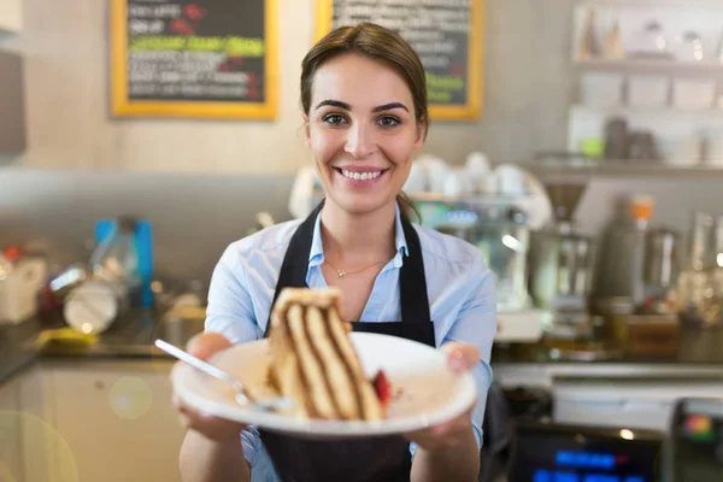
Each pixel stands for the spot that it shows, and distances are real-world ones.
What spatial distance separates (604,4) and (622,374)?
1291 mm

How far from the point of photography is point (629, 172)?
8.39 ft

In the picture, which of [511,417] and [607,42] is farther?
[607,42]

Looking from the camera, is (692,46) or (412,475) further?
(692,46)

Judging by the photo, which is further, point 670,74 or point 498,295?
point 670,74

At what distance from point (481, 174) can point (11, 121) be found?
155cm

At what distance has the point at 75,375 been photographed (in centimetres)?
193

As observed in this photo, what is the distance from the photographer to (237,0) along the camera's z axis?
2375 millimetres

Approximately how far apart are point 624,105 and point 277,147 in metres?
1.24

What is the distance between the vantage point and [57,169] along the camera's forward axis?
2.46 m

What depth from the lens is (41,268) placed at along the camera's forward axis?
2.32m

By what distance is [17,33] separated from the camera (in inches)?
94.0

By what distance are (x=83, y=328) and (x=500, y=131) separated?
156 cm

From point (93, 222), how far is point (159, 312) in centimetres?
50

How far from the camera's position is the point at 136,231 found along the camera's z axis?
237cm

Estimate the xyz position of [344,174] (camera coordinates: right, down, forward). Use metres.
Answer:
(-0.02, -0.09, 0.88)

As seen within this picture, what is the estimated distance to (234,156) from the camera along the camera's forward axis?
2.48 meters

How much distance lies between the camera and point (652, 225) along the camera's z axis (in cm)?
255

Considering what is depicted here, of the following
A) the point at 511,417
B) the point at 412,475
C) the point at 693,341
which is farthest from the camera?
the point at 693,341

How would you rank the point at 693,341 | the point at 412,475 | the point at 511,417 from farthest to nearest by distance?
the point at 693,341 → the point at 511,417 → the point at 412,475

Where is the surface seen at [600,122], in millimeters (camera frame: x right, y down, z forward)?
(856, -425, 2461)

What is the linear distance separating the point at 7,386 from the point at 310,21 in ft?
4.92

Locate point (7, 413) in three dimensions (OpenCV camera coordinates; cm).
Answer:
(-96, 47, 187)
